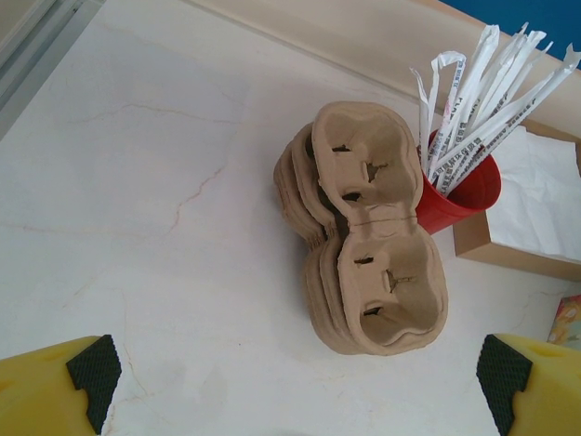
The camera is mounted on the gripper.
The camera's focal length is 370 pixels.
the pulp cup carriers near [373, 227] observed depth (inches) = 11.9
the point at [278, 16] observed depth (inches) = 19.7
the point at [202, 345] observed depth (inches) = 13.2
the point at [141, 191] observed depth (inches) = 14.7
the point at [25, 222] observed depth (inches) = 13.0
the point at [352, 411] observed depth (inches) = 13.9
